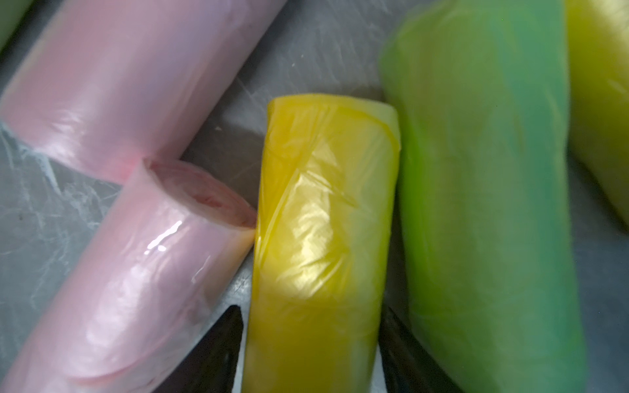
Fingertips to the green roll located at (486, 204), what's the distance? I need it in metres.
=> 0.077
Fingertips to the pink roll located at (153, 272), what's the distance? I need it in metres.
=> 0.062
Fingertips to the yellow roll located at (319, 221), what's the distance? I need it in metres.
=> 0.052
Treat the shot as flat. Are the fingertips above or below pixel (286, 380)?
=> above
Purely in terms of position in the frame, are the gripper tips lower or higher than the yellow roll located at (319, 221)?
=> lower
